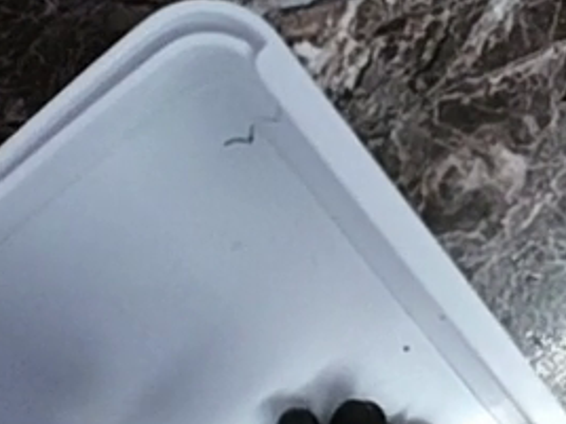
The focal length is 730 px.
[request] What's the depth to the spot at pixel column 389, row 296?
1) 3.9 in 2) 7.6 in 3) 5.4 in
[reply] 3
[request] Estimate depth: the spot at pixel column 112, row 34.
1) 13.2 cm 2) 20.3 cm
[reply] 1
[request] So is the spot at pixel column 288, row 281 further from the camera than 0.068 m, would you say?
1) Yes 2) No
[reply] 1
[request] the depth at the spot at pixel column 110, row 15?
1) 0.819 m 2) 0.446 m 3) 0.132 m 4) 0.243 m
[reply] 3
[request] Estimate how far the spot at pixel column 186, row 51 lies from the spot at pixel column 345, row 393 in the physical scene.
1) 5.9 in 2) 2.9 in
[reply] 2
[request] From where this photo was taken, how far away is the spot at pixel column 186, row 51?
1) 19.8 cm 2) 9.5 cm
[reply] 2
